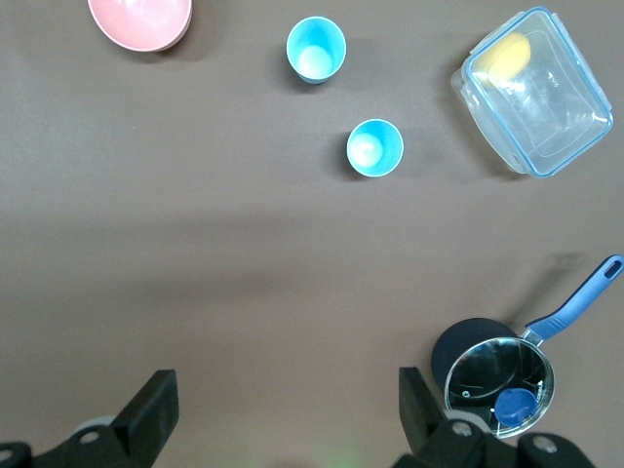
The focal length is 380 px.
Operator: Please report the distance between the lens and the point at (497, 187). (in cm) No need to be exact.
Robot: 60
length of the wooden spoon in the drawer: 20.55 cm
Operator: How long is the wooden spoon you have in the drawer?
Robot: 20.55 cm
Operator: Tell me the distance from the viewpoint to the point at (9, 182). (in cm) No need to be exact.
Robot: 59
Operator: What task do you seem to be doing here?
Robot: Handling kitchenware, exact task unclear
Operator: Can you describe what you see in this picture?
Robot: My two dark gripper fingers reach in over a plain grey-brown surface holding a pink bowl, two blue cups, a clear lidded container with something yellow inside, and a dark pan with a glass lid and a blue handle.
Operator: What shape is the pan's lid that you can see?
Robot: The pan's lid is round.
Operator: Estimate the camera's range to the saucepan at (498, 385). (in cm) No need to be exact.
Robot: 57
